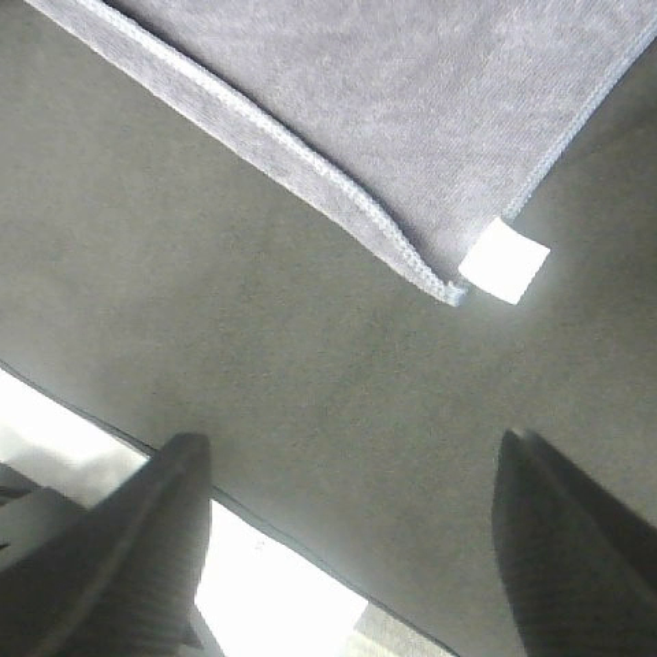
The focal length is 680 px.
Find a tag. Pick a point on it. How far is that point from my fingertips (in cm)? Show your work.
Where the fingertips would meet: pixel (351, 482), depth ≈ 12.0 cm
Tag: pixel (504, 262), depth ≈ 26.7 cm
Forward = object depth − fingertip depth = 26.7 − 12.0 = 14.7 cm
Right of the fingertips ≈ 6.0 cm
Down from the fingertips ≈ -4.8 cm
Total distance = √(forward² + right² + down²) = √(14.7² + 6.0² + (-4.8)²) = 16.6 cm
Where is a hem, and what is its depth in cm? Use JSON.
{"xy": [340, 189], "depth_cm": 27.3}
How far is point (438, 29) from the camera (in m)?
0.251
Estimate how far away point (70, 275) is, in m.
0.321
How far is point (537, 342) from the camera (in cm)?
27.6
